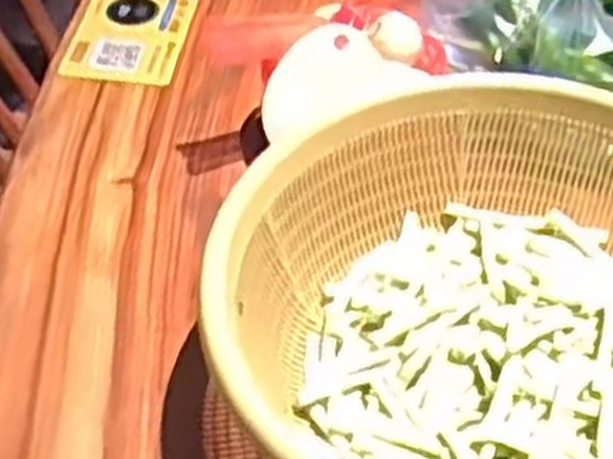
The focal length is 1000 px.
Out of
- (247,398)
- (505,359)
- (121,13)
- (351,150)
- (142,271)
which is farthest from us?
(121,13)

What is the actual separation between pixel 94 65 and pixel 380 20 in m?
0.252

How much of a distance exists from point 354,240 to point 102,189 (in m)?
0.206

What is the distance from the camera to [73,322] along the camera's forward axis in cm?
66.3

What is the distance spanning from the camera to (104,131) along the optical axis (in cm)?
79.0

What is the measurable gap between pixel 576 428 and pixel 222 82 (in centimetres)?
42.5

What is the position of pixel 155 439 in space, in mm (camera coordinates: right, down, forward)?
(-89, 125, 601)

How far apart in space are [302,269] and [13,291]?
19.5 cm

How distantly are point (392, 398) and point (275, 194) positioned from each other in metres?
0.135

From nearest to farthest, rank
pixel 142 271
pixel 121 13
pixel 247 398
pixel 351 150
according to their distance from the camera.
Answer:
pixel 247 398, pixel 351 150, pixel 142 271, pixel 121 13

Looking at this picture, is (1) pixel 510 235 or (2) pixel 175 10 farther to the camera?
(2) pixel 175 10

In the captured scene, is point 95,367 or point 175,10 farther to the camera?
point 175,10

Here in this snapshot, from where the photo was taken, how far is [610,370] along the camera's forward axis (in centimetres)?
55.3

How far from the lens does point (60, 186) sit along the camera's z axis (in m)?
0.749

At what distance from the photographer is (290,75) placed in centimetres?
69.0

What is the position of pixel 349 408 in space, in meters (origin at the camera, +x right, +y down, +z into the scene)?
(0.025, 0.104, 0.581)

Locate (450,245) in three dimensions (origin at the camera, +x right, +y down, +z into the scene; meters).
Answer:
(0.095, 0.011, 0.654)

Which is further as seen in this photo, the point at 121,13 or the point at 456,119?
the point at 121,13

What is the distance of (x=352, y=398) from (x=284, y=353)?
0.049 m

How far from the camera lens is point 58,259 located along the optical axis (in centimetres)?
70.1

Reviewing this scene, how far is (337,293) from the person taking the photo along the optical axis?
25.04 inches

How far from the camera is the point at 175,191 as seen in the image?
74.4 cm

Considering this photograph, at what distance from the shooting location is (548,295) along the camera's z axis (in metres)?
0.598
